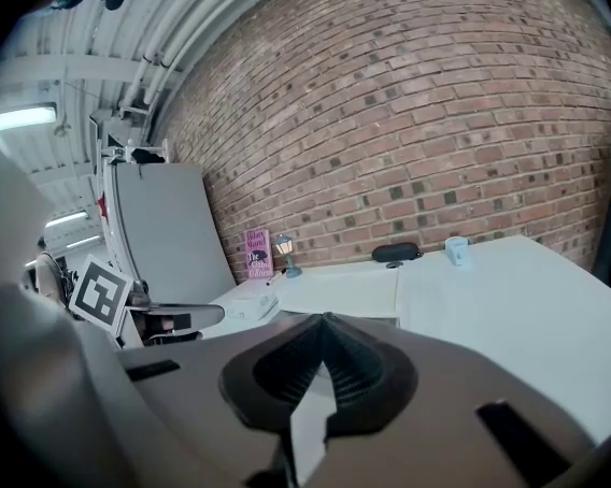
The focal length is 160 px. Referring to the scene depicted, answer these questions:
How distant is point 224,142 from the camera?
2.668 ft

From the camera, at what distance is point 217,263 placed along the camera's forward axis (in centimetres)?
93.0

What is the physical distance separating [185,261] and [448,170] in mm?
1208

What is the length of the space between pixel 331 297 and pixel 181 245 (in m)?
0.844

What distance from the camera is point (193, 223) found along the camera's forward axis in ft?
2.734

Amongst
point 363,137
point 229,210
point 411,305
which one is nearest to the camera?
point 411,305

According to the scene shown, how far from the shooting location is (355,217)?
0.590m

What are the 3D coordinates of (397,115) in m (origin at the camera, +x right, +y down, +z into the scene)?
(0.302, -0.434, 0.402)

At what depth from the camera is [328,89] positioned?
47.5 cm

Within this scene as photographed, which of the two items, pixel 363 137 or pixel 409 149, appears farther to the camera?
pixel 363 137

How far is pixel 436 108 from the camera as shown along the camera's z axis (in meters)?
0.329

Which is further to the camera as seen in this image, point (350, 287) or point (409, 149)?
point (409, 149)

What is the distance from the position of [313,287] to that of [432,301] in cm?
26.7

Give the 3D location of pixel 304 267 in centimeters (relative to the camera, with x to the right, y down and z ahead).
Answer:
(-0.3, 11.2, 78.0)

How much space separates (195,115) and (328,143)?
1144 millimetres

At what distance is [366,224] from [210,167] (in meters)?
1.018

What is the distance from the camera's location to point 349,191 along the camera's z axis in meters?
0.572

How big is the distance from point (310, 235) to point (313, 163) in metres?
0.304

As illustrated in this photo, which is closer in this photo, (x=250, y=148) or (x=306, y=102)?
(x=306, y=102)

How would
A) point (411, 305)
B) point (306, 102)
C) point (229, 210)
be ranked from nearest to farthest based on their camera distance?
point (411, 305)
point (306, 102)
point (229, 210)

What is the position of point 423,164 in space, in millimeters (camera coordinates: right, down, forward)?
(383, -259, 418)

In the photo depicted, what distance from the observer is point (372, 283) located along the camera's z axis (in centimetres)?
30.5

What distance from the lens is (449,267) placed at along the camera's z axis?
0.350 m
